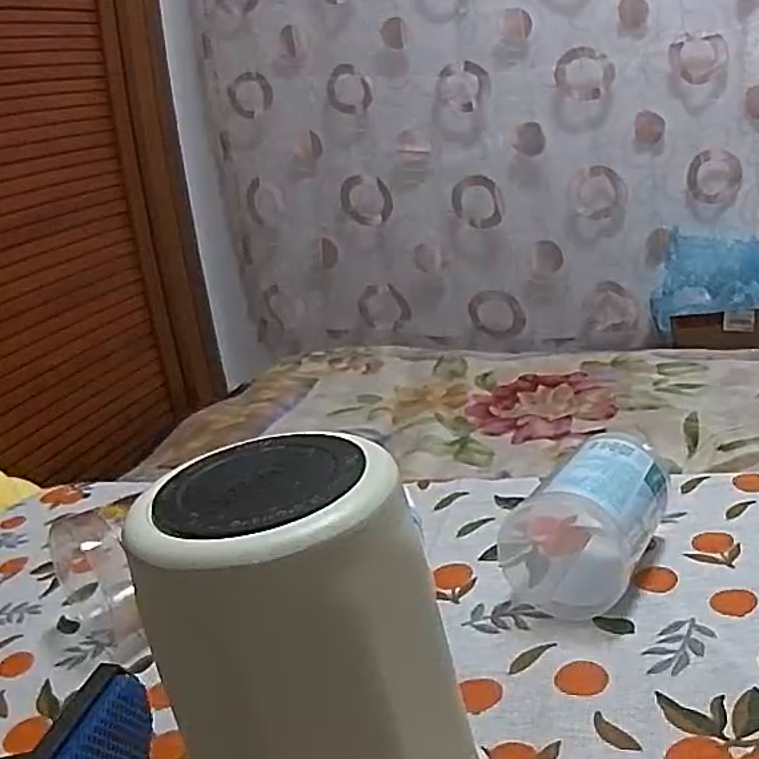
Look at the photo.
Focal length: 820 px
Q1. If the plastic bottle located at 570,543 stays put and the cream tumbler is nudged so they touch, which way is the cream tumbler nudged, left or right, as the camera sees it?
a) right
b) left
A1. a

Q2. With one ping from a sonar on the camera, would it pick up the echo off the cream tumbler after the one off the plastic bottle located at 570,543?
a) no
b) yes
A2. a

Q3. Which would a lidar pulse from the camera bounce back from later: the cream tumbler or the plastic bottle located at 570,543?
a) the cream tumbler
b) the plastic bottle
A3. b

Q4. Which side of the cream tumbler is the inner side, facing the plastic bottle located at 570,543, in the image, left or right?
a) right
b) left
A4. a

